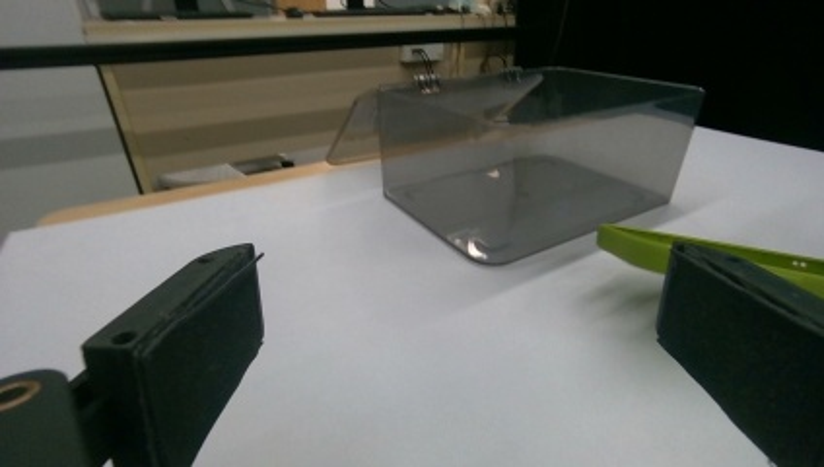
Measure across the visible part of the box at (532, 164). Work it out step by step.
Actual size ≈ 25.1 cm
Opposite edges: (384, 179), (684, 149)
Size in the image = √((684 − 384)² + (179 − 149)²) = 301 px
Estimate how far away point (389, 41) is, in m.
1.19
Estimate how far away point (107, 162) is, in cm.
119.6
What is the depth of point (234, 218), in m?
0.36
